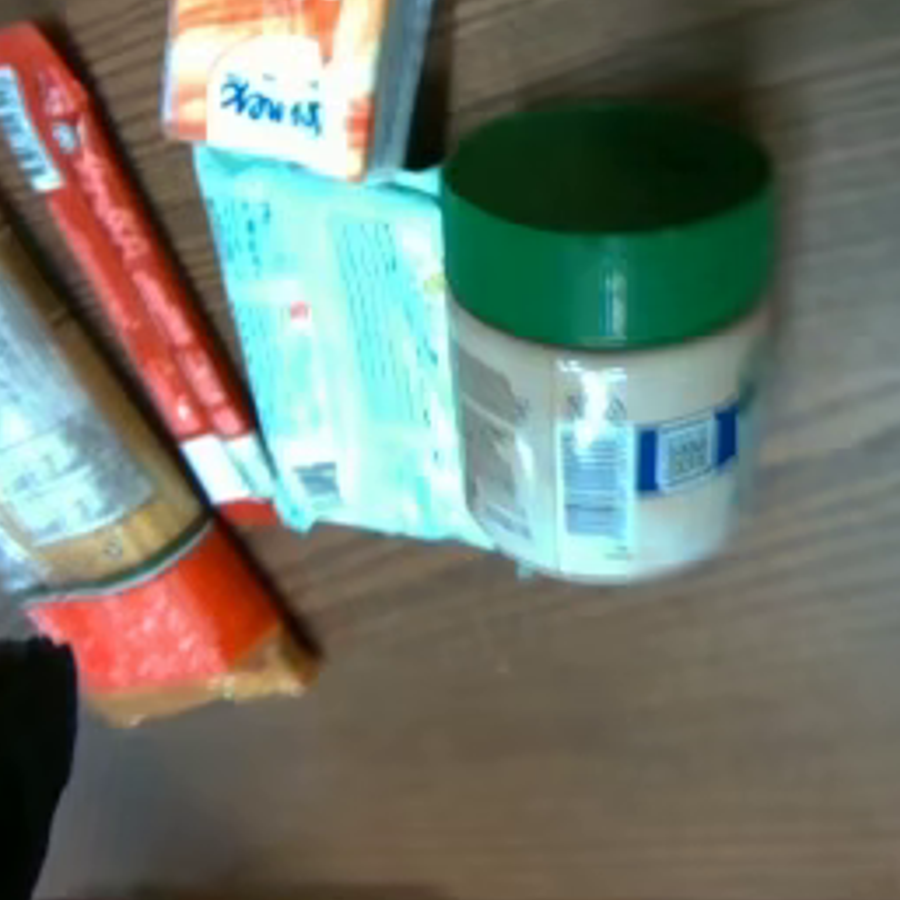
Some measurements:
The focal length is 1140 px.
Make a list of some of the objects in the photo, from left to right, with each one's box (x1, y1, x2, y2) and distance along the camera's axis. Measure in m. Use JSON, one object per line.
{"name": "light blue packet", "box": [193, 147, 490, 546], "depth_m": 0.273}
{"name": "jar with green lid", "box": [441, 102, 774, 581], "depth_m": 0.197}

